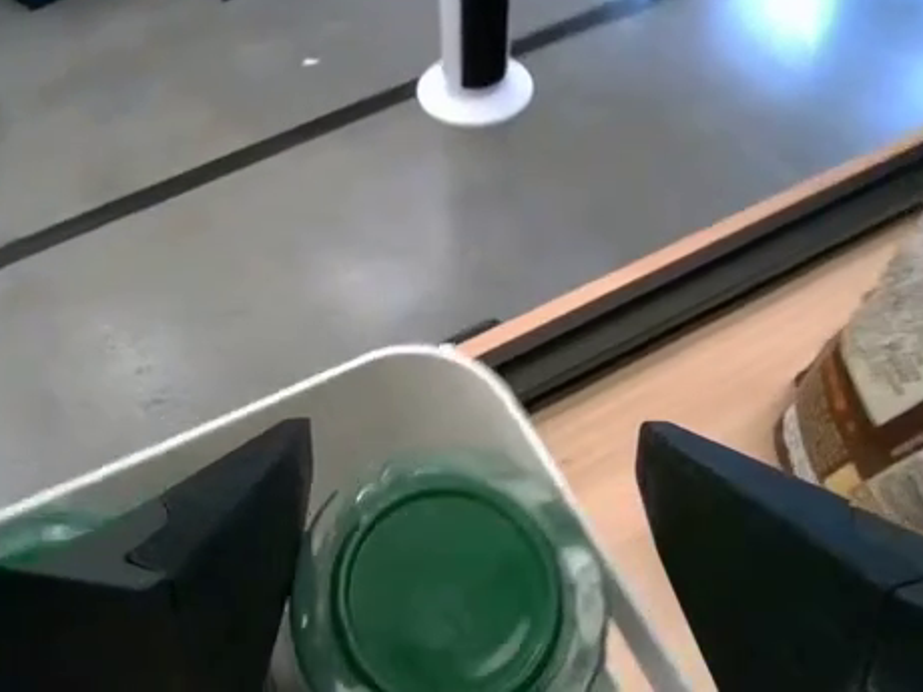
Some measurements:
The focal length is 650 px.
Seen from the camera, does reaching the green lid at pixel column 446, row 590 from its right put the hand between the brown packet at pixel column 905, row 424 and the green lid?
Yes.
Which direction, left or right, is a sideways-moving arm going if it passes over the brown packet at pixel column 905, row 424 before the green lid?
Left.
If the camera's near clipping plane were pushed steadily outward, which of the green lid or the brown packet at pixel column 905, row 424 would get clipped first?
The green lid.
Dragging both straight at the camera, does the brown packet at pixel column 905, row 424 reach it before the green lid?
No.
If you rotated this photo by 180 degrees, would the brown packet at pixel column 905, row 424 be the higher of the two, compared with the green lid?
No.
